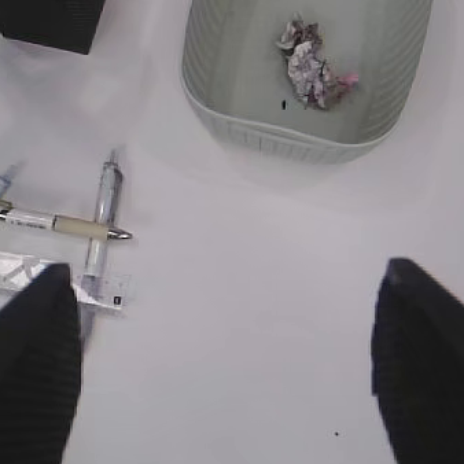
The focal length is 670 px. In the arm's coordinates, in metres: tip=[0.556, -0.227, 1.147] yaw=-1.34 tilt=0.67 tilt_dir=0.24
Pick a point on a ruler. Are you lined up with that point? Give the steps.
Ruler: at (4, 273)
Where the gripper would land if it went straight down: (219, 300)
Gap right in the image ~ -0.152 m
Gap up in the image ~ 0.021 m
Image right, in the arm's axes = (cos(yaw), sin(yaw)) = (cos(-1.34), sin(-1.34)) = (0.229, -0.973)
Image up, in the arm's axes = (-sin(yaw), cos(yaw)) = (0.973, 0.229)
Move = gap right * image right + gap up * image up = -0.152 * (0.229, -0.973) + 0.021 * (0.973, 0.229) = (-0.014, 0.153) m
Target = tip + move = (0.556, -0.227) + (-0.014, 0.153) = (0.542, -0.074) m
Length of the move = sqrt((-0.014)**2 + 0.153**2) = 0.154 m
Lined up (within 0.02 m)? 0.154 >= 0.02, so no
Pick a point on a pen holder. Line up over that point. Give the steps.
Pen holder: at (48, 3)
Where the gripper would land if it went straight down: (219, 300)
Gap right in the image ~ -0.113 m
Gap up in the image ~ 0.199 m
Image right, in the arm's axes = (cos(yaw), sin(yaw)) = (cos(-1.34), sin(-1.34)) = (0.229, -0.973)
Image up, in the arm's axes = (-sin(yaw), cos(yaw)) = (0.973, 0.229)
Move = gap right * image right + gap up * image up = -0.113 * (0.229, -0.973) + 0.199 * (0.973, 0.229) = (0.168, 0.156) m
Target = tip + move = (0.556, -0.227) + (0.168, 0.156) = (0.724, -0.071) m
Length of the move = sqrt(0.168**2 + 0.156**2) = 0.229 m
Lined up already (within 0.02 m)? 0.229 >= 0.02, so no
